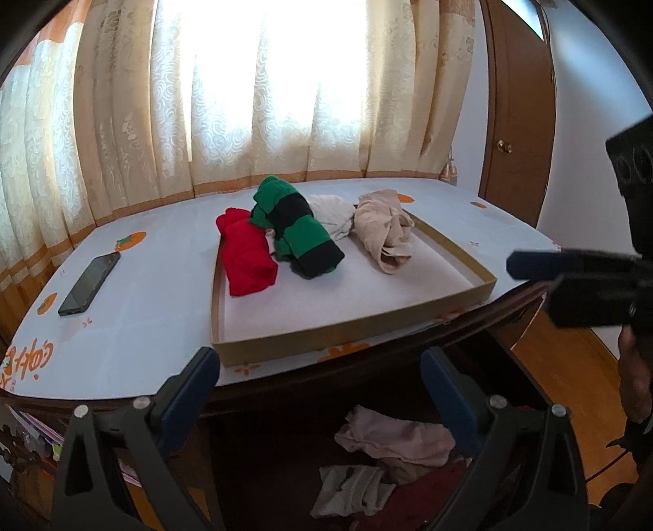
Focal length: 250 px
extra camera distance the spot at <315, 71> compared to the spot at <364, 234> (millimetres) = 143
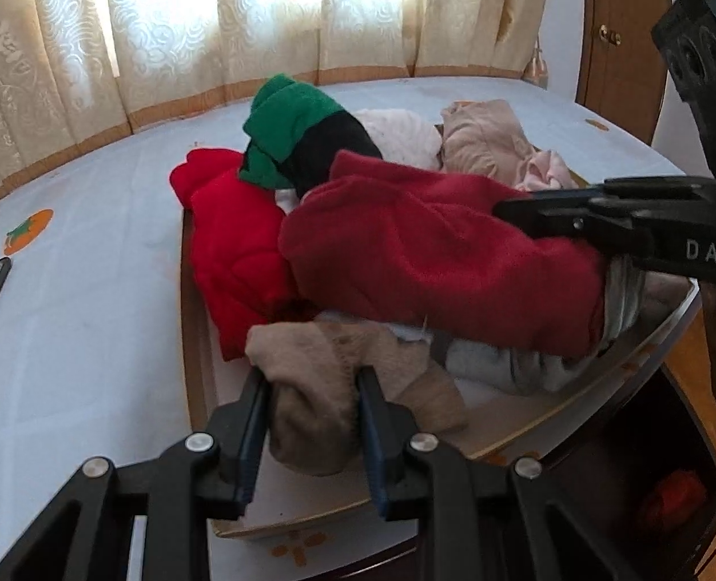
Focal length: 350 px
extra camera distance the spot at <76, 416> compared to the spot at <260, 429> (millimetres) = 44
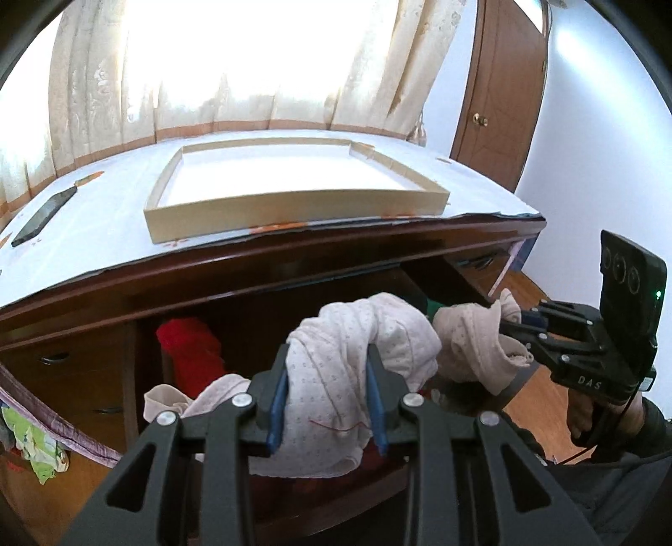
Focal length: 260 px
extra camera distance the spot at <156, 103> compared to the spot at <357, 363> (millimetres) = 322
